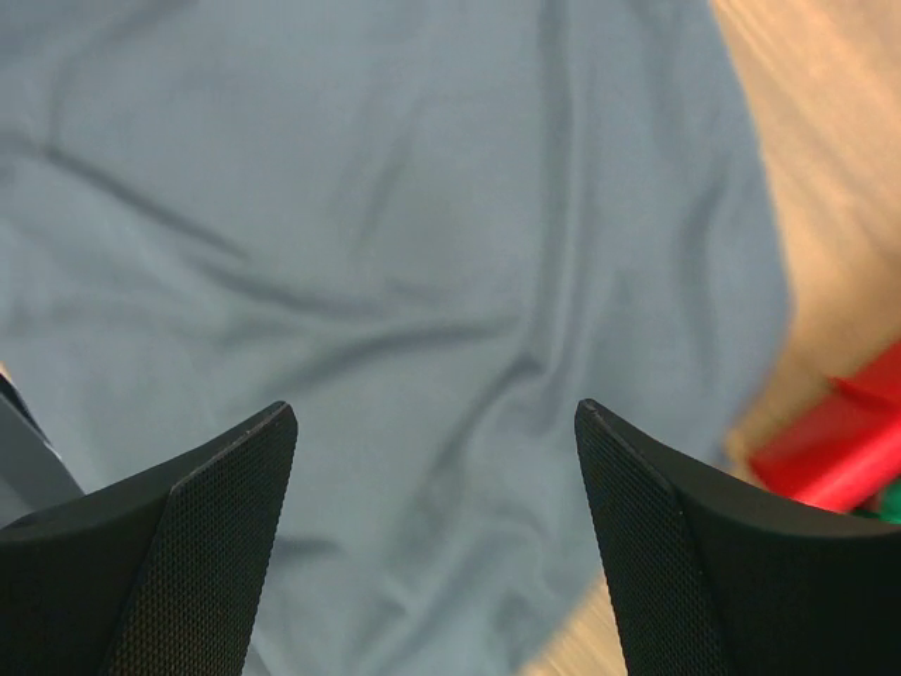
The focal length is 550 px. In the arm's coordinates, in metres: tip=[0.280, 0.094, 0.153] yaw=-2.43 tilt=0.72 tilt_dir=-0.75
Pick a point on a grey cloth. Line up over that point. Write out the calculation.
Grey cloth: at (430, 224)
Where the gripper would land: (467, 337)
Offset right in the image ≈ -0.018 m
Offset up in the image ≈ 0.057 m
Image right, in the arm's axes = (cos(yaw), sin(yaw)) = (cos(-2.43), sin(-2.43)) = (-0.757, -0.653)
Image up, in the arm's axes = (-sin(yaw), cos(yaw)) = (0.653, -0.757)
Move = offset right × image right + offset up × image up = -0.018 × (-0.757, -0.653) + 0.057 × (0.653, -0.757) = (0.051, -0.031) m
Target = tip + move = (0.280, 0.094) + (0.051, -0.031) = (0.331, 0.063) m
Length of the move = √(0.051² + (-0.031)²) = 0.060 m
Lined up before the move (within 0.02 m)? 0.060 ≥ 0.02, so no
